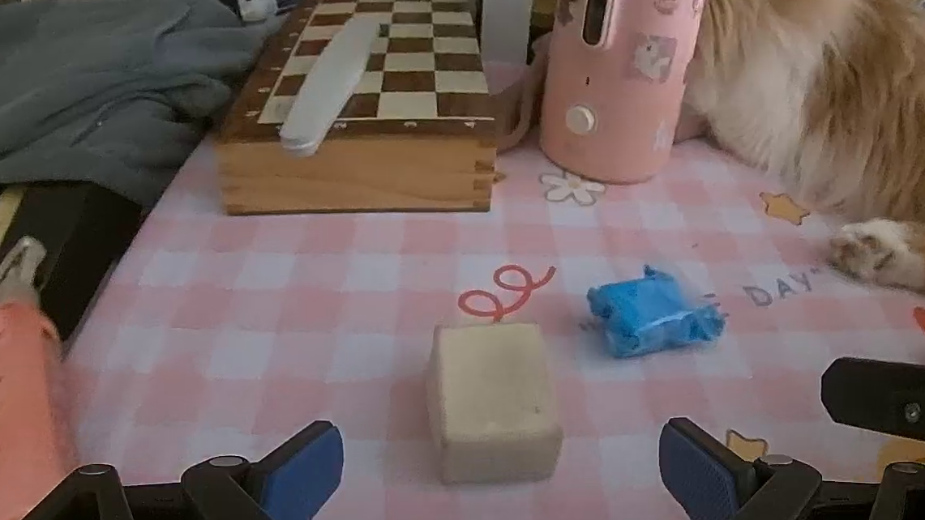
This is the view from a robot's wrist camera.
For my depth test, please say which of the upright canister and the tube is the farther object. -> the upright canister
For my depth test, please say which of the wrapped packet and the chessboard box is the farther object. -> the chessboard box
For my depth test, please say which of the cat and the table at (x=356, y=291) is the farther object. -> the cat
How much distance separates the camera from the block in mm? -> I'd estimate 198 millimeters.
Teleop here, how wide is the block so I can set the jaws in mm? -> About 43 millimeters, judging by the image.
